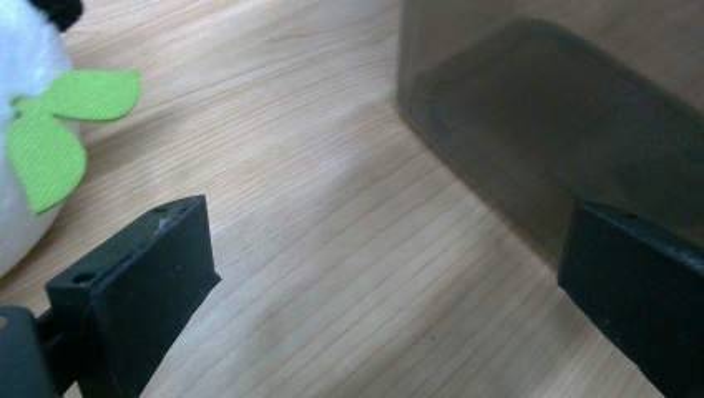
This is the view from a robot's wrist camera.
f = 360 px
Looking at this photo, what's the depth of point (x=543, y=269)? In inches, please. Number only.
5.2
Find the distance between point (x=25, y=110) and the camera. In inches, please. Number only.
3.7
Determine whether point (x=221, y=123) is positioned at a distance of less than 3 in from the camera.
no
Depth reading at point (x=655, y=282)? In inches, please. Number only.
2.6
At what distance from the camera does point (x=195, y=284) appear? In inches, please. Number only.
3.1
